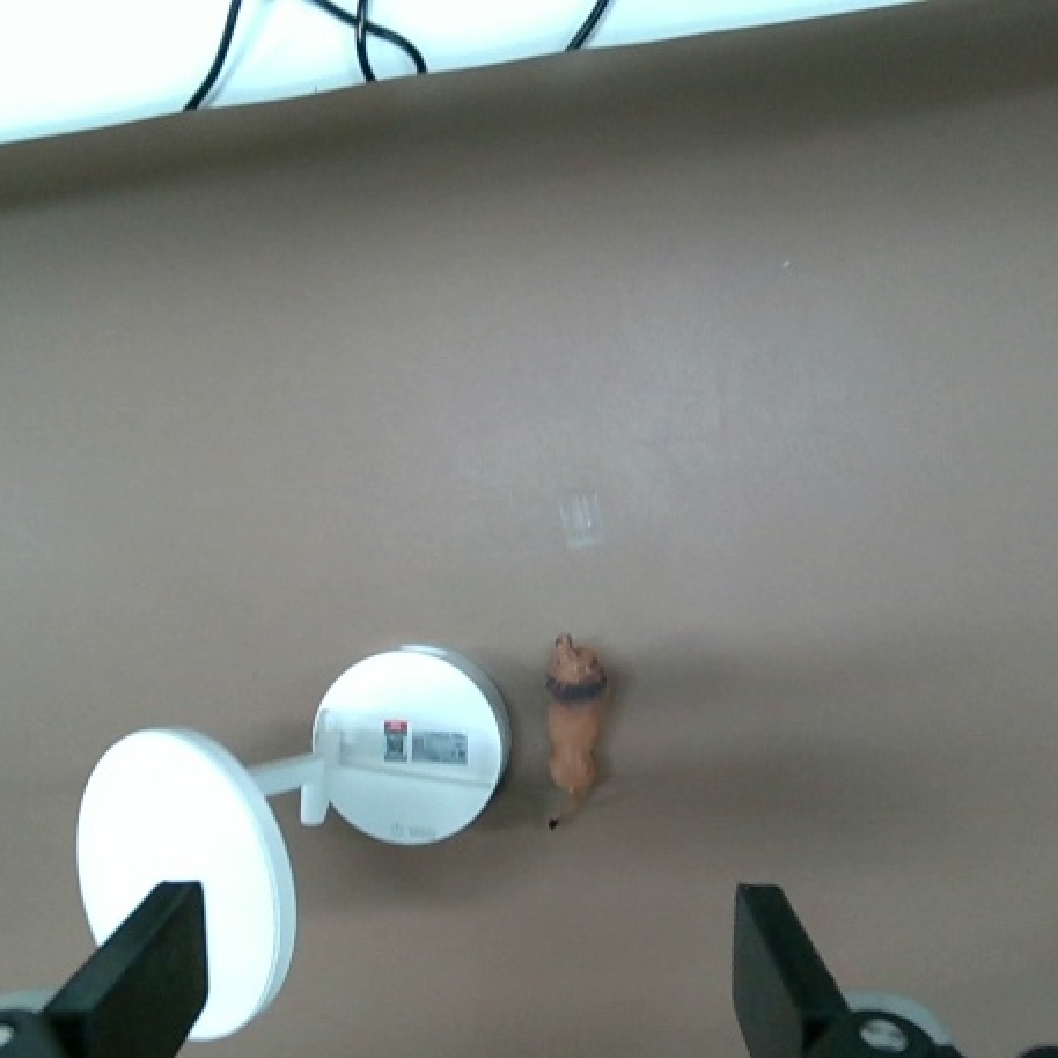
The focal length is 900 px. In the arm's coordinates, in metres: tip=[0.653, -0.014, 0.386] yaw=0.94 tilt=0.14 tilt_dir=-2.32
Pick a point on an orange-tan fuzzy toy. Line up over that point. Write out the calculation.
Orange-tan fuzzy toy: at (577, 677)
Spot straight below the gripper: (603, 620)
Gap right in the image ~ -0.010 m
Gap up in the image ~ -0.021 m
Image right, in the arm's axes = (cos(yaw), sin(yaw)) = (cos(0.94), sin(0.94)) = (0.590, 0.808)
Image up, in the arm's axes = (-sin(yaw), cos(yaw)) = (-0.808, 0.590)
Move = gap right * image right + gap up * image up = -0.010 * (0.590, 0.808) + (-0.021) * (-0.808, 0.590) = (0.011, -0.020) m
Goal = tip + move = (0.653, -0.014) + (0.011, -0.020) = (0.664, -0.034) m
Length of the move = sqrt(0.011**2 + (-0.020)**2) = 0.023 m
Lined up already (within 0.02 m)? 0.023 >= 0.02, so no
